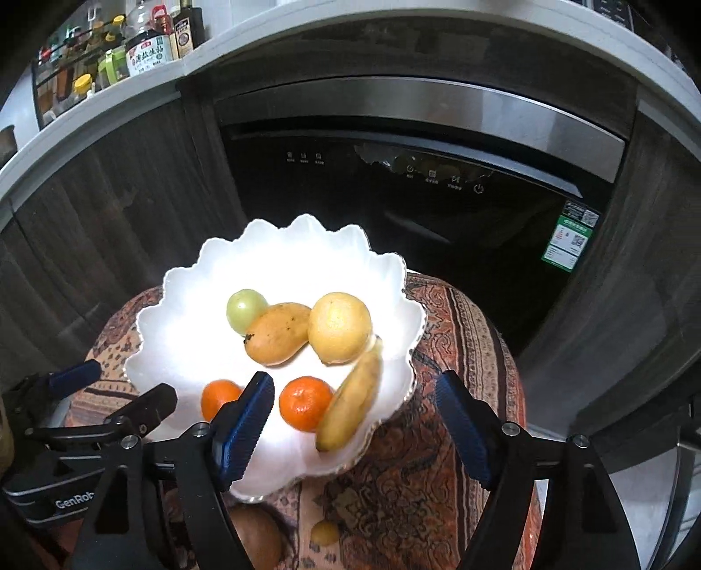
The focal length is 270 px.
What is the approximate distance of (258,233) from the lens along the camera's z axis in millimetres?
303

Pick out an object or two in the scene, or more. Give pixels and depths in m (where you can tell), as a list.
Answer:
- kiwi [259, 544]
- bowl [281, 263]: 0.307 m
- banana [351, 395]: 0.185 m

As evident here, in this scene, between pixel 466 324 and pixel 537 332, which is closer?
pixel 466 324

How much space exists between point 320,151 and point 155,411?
35.5cm

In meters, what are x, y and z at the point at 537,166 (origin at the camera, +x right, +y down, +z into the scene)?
(0.188, -0.138, 0.203)

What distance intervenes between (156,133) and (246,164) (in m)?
0.193

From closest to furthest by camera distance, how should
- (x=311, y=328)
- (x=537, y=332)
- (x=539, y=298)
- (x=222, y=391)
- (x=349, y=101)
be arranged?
(x=222, y=391) < (x=311, y=328) < (x=349, y=101) < (x=539, y=298) < (x=537, y=332)

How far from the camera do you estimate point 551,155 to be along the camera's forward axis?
183 mm

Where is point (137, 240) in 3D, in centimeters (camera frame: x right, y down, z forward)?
(-39.6, -11.3, 36.7)

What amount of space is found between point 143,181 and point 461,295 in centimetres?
53.8

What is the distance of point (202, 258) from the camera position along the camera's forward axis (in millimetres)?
287

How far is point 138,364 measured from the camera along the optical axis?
7.79 inches

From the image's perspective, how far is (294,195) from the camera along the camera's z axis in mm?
421

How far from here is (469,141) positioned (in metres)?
0.230

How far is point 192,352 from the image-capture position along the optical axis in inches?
10.04

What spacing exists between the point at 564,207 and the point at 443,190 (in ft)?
0.472

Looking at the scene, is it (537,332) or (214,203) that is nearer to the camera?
(537,332)

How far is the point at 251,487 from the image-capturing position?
13.7 centimetres
